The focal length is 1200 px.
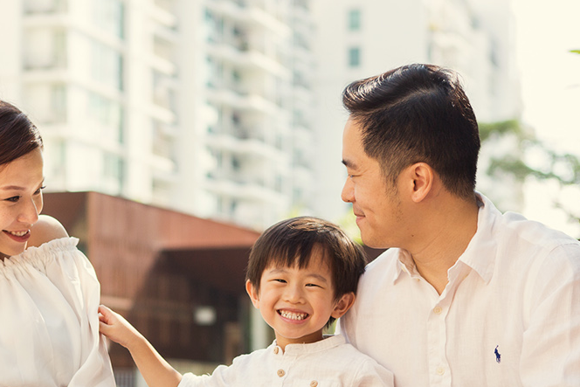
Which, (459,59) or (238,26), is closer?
(238,26)

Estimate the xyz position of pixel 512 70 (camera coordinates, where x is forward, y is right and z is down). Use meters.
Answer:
(79.83, 14.25, -7.89)

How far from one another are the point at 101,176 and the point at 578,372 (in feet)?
126

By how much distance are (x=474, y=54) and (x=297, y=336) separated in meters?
70.1

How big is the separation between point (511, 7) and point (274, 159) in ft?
99.8

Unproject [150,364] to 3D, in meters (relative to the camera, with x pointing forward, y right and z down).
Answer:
(3.21, -0.38, 0.46)

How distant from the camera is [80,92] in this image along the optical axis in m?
39.0

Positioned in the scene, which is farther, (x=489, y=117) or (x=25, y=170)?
(x=489, y=117)

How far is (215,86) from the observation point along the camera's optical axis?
49.2 meters

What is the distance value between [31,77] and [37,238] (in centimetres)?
3662

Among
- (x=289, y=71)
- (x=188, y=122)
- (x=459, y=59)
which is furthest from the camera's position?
(x=459, y=59)

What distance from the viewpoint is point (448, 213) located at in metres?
2.85

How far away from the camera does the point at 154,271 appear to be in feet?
61.3

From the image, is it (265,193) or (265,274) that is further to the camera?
(265,193)

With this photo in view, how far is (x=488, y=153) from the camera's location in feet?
189

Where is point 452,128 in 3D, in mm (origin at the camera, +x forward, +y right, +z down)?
(2819, 370, -147)

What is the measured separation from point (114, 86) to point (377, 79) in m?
39.1

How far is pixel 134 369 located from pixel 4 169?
54.8ft

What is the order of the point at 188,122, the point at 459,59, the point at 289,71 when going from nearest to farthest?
the point at 188,122 < the point at 289,71 < the point at 459,59

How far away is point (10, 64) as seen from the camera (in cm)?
3874

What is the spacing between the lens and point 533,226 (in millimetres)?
2763

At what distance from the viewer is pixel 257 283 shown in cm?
301

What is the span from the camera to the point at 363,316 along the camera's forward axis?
295 centimetres
